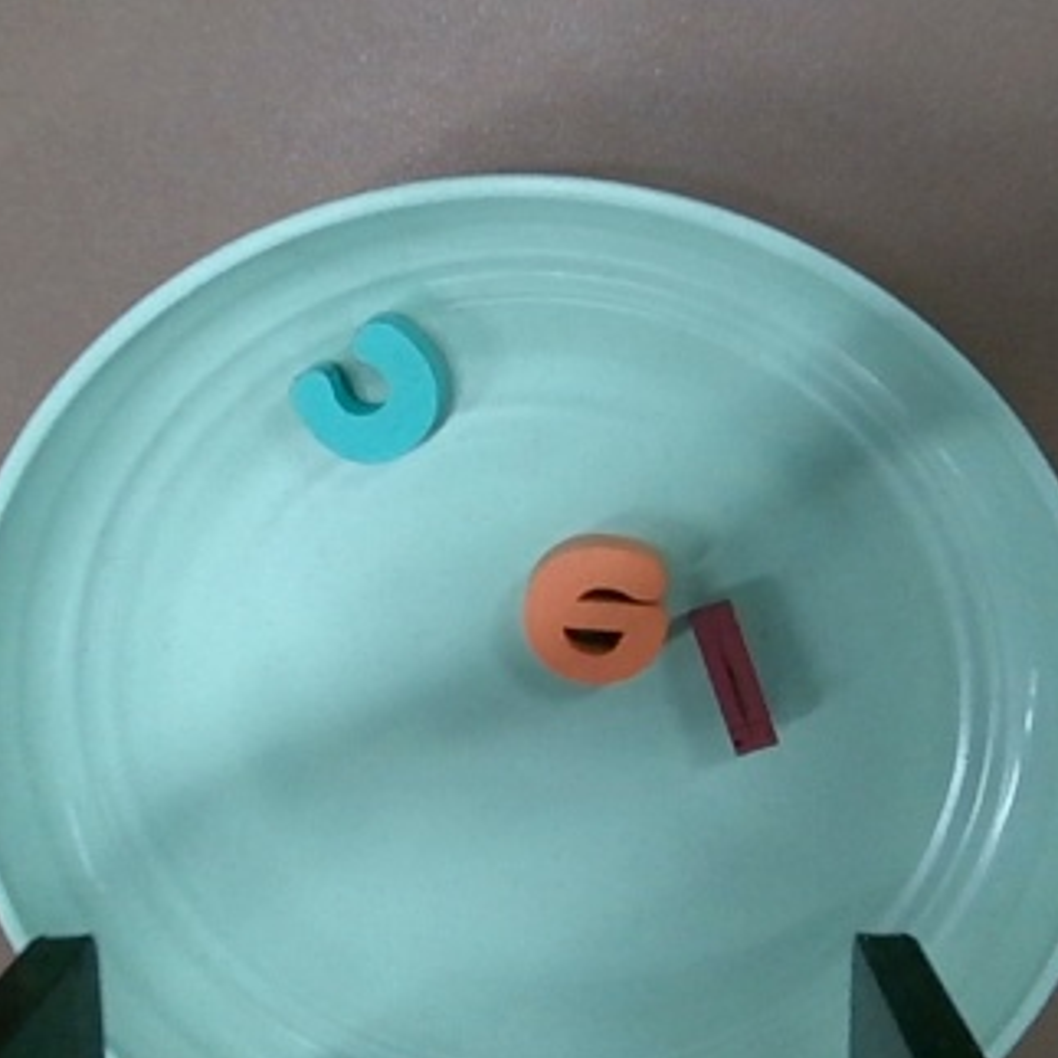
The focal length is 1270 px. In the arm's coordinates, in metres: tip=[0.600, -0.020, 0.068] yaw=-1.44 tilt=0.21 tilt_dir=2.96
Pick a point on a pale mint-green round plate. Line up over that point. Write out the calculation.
Pale mint-green round plate: at (473, 951)
Going straight down, the gripper lands at: (527, 719)
Error right in the picture ≈ -0.011 m
Error up in the picture ≈ -0.048 m
Picture right, in the arm's axes = (cos(yaw), sin(yaw)) = (cos(-1.44), sin(-1.44)) = (0.130, -0.991)
Picture up, in the arm's axes = (-sin(yaw), cos(yaw)) = (0.991, 0.130)
Move = error right × picture right + error up × picture up = -0.011 × (0.130, -0.991) + (-0.048) × (0.991, 0.130) = (-0.049, 0.005) m
Goal = tip + move = (0.600, -0.020) + (-0.049, 0.005) = (0.551, -0.015) m
Length of the move = √((-0.049)² + 0.005²) = 0.049 m
Lined up to begin with (within 0.02 m)? 0.049 ≥ 0.02, so no
